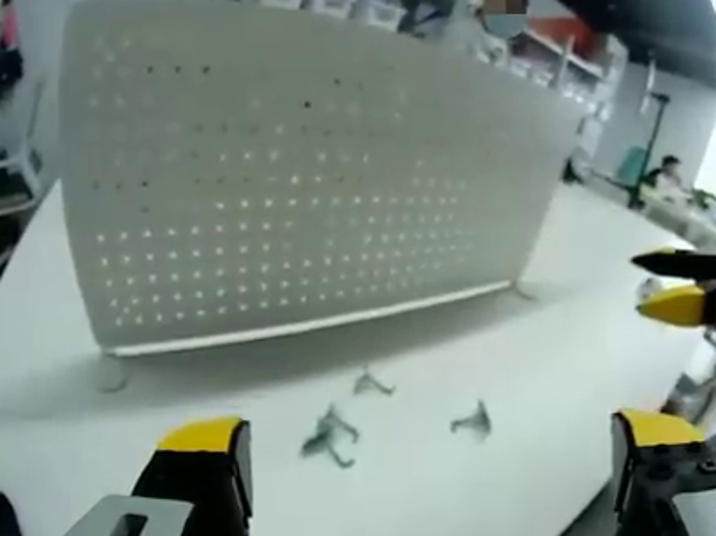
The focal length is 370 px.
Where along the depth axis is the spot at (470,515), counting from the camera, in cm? About 28.3 centimetres.
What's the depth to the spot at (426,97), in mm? About 386 millimetres.
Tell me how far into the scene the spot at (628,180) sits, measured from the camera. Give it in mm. About 1743 millimetres.
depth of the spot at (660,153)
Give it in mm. About 3504 millimetres.
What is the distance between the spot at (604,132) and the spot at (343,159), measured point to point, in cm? About 507.8 centimetres.
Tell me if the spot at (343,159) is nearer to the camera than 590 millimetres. Yes.
